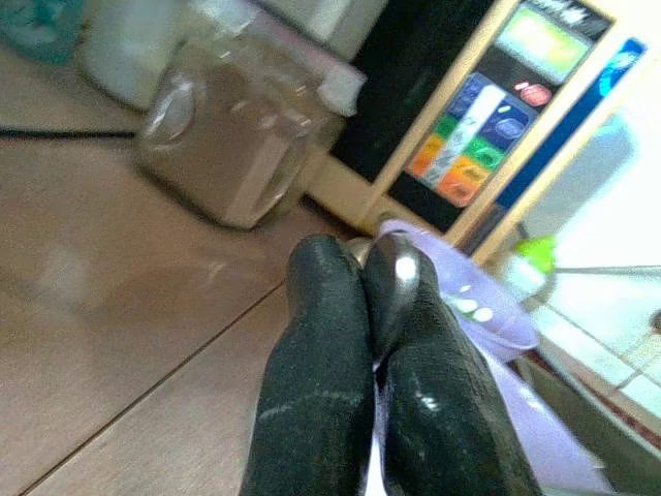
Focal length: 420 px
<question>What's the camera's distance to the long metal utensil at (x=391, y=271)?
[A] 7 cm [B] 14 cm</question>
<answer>[A] 7 cm</answer>
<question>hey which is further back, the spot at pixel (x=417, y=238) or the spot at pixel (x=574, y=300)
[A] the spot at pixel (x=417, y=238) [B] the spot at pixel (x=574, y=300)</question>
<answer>[B] the spot at pixel (x=574, y=300)</answer>
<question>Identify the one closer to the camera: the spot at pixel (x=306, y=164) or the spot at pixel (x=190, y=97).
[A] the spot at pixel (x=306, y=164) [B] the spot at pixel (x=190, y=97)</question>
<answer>[B] the spot at pixel (x=190, y=97)</answer>
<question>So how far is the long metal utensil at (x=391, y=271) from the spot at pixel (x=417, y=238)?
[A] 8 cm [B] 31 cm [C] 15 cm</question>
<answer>[B] 31 cm</answer>
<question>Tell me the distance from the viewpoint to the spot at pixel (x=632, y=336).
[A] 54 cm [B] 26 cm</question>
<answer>[A] 54 cm</answer>
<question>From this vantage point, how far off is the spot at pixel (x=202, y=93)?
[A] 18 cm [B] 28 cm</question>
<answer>[B] 28 cm</answer>
